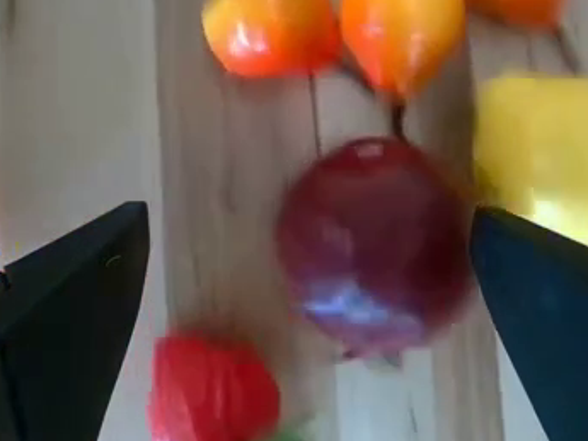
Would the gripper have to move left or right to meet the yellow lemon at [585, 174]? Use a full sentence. With respect to the fingers, the yellow lemon at [585, 174] is located on the right.
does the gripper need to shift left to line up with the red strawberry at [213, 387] yes
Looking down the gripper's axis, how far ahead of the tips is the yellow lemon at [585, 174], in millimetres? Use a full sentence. Along the gripper's pointing direction, the yellow lemon at [585, 174] lies ahead of the fingertips by 10 millimetres.
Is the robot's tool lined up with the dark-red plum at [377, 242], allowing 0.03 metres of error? yes
